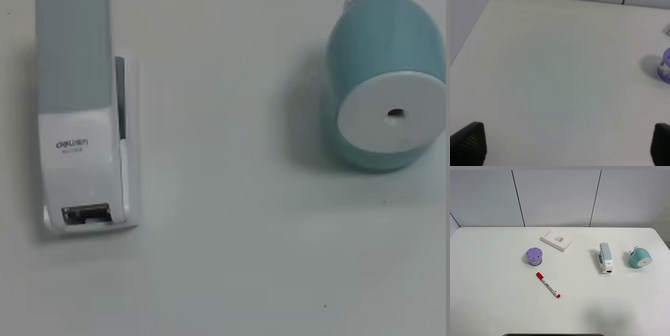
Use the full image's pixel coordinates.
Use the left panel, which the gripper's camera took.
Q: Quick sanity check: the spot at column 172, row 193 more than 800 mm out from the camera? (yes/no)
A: No
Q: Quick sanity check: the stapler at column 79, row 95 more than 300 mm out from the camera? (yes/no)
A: Yes
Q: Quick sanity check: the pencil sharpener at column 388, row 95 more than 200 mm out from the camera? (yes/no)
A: Yes
